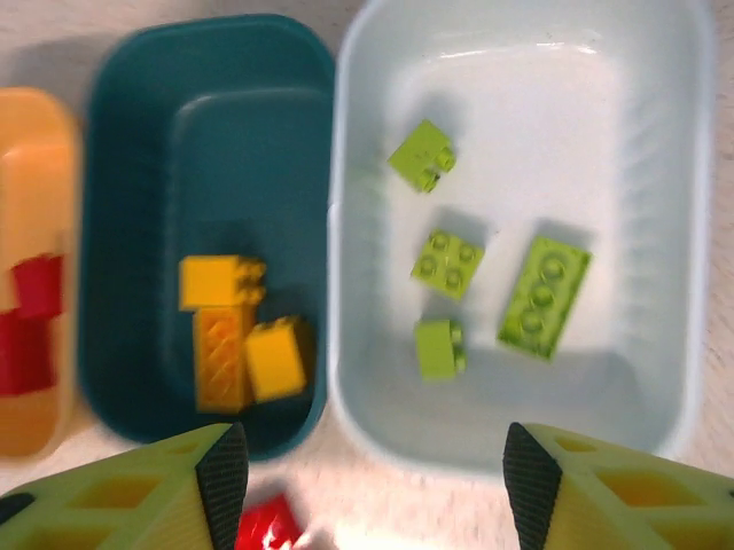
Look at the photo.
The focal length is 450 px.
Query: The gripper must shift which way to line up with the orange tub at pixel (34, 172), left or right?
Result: Left
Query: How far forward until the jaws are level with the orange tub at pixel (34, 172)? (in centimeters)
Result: 29.0 centimeters
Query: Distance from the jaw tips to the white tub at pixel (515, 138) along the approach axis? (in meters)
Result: 0.205 meters
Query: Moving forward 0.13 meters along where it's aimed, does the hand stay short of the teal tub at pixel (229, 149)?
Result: Yes
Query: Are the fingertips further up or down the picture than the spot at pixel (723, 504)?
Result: Up
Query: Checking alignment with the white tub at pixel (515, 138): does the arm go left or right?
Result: Right
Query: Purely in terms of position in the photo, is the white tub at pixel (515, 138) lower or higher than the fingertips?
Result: Higher
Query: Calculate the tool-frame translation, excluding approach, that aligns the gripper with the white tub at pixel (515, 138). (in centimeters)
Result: 8.4 centimeters to the right, 3.1 centimeters up
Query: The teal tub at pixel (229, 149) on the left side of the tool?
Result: Yes
